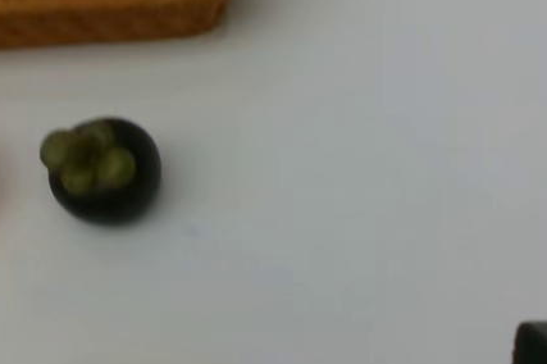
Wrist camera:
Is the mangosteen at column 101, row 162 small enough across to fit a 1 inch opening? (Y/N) N
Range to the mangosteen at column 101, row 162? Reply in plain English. About 15.8 inches from the camera.
